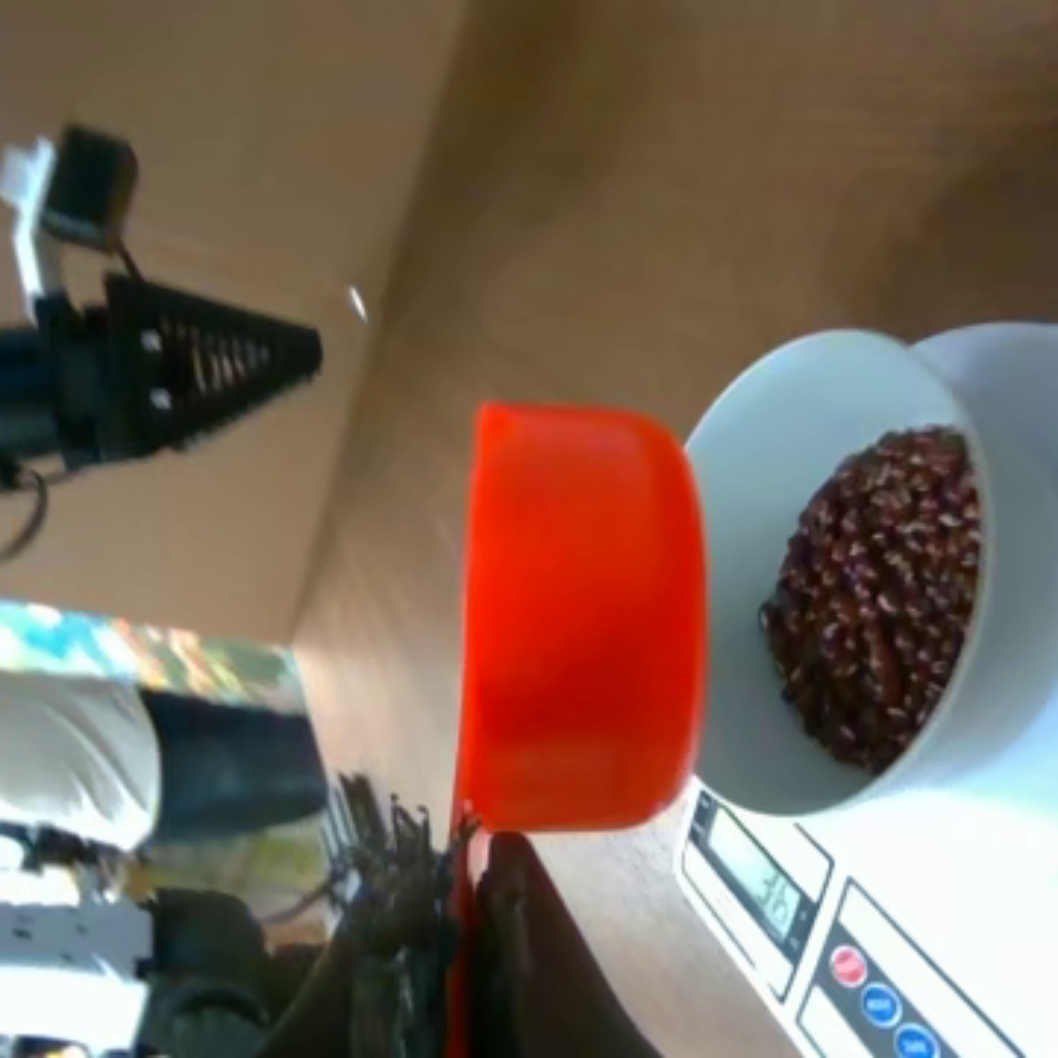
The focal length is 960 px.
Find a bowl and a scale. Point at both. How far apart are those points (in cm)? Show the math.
Bowl: at (844, 386), depth ≈ 25.0 cm
Scale: at (947, 921), depth ≈ 24.5 cm
Difference in the image plane ≈ 14.1 cm
Depth difference = 25.0 - 24.5 = 0.5 cm
Distance = √(difference in the image plane² + depth difference²) = √(14.1² + 0.5²) = 14.1 cm
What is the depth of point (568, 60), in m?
0.646
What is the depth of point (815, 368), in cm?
24.7
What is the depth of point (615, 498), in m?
0.110
